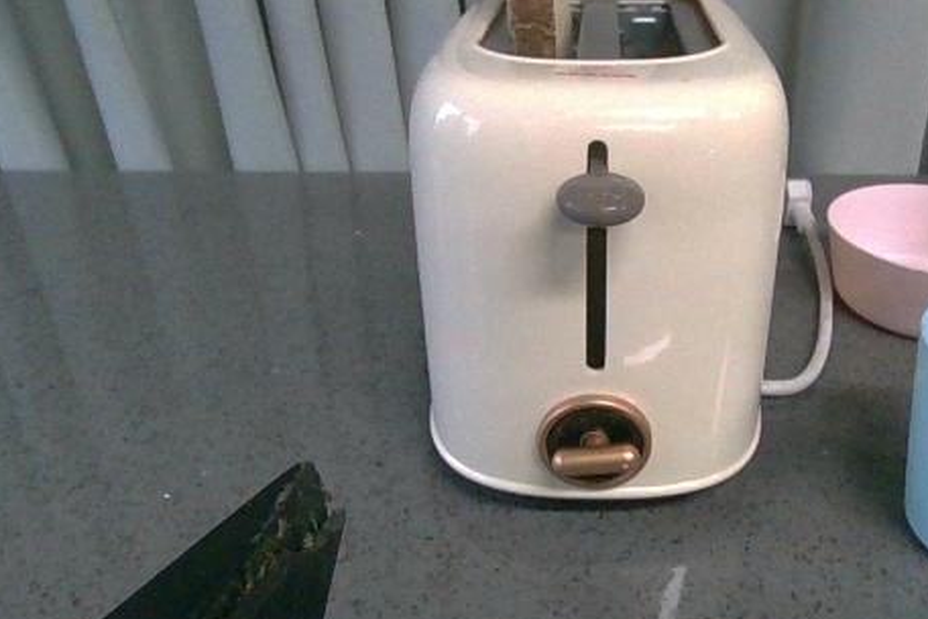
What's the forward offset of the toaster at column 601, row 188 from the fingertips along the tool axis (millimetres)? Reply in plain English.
Depth-wise, along the approach, the toaster at column 601, row 188 lies in front of the fingers by 129 millimetres.

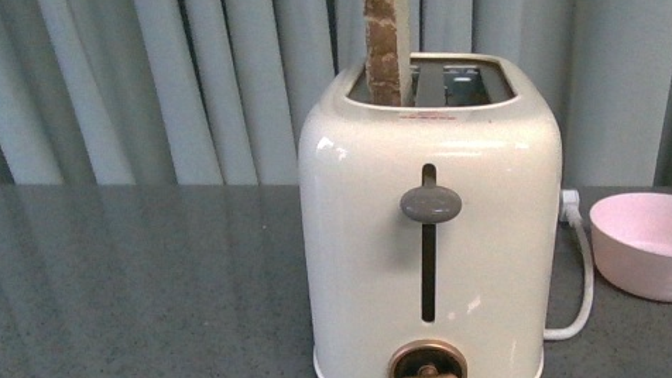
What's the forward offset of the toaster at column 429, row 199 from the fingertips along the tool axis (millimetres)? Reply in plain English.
Depth-wise, along the approach, the toaster at column 429, row 199 lies in front of the fingers by 126 millimetres.

